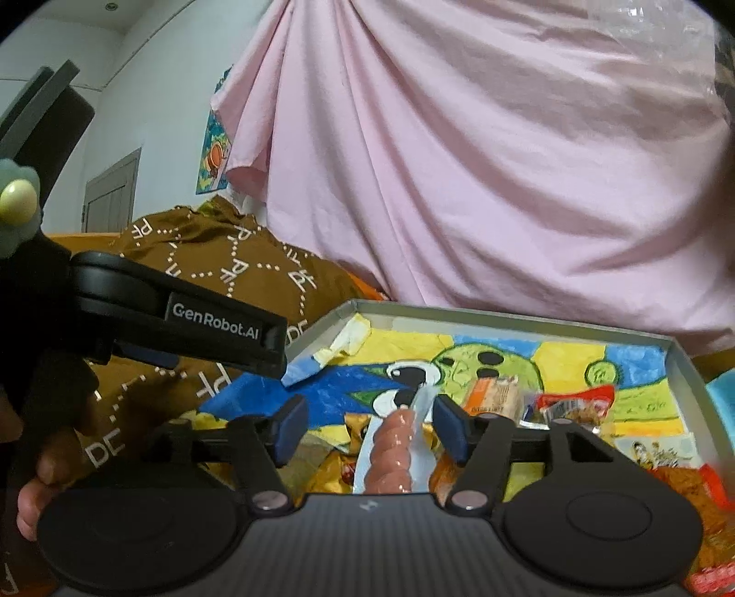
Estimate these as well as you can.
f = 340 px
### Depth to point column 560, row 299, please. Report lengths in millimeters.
323 millimeters.

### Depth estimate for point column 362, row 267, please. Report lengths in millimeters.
It's 439 millimeters away.

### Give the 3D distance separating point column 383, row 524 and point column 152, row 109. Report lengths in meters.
My estimate is 1.440 meters.

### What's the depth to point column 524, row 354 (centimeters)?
Roughly 29.5 centimeters.

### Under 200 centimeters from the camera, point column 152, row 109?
Yep.

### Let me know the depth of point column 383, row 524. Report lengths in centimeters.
Its depth is about 5.0 centimeters.

